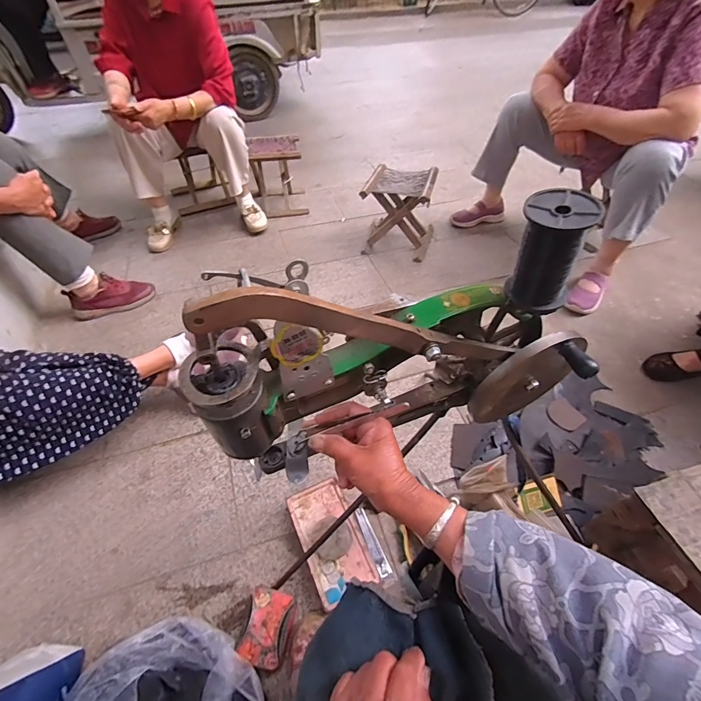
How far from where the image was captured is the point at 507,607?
30.8 cm

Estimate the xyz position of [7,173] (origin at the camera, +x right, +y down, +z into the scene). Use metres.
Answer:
(-0.893, -0.460, 0.987)

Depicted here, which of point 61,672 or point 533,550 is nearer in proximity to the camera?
point 533,550

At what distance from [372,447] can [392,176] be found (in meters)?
1.301

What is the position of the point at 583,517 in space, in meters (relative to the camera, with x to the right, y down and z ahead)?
(0.511, 0.366, 0.833)

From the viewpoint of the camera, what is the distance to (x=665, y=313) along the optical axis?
3.897 ft

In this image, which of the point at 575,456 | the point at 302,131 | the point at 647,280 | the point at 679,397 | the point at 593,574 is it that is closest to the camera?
the point at 593,574

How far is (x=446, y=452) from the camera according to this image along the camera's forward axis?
0.949 metres

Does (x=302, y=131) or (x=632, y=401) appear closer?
(x=632, y=401)

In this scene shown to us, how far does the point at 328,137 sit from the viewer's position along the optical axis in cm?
234.5

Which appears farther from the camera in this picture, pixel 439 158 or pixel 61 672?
pixel 439 158

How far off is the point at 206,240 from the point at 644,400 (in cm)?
162.2

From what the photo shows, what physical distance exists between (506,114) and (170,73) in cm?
116.0

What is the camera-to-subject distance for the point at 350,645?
357mm

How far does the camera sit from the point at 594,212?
0.989 feet

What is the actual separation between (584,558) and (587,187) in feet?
4.513

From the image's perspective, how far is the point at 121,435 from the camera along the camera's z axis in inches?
39.52

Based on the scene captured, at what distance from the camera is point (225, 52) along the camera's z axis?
1273mm

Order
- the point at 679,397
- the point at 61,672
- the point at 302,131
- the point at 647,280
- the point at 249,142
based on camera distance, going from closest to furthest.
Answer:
the point at 61,672, the point at 679,397, the point at 647,280, the point at 249,142, the point at 302,131

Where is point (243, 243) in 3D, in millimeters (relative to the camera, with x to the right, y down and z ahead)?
(-438, -438, 1558)

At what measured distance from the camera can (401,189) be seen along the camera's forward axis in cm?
134.5

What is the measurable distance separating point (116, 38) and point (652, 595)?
1.830 m

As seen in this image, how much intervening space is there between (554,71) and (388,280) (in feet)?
2.700
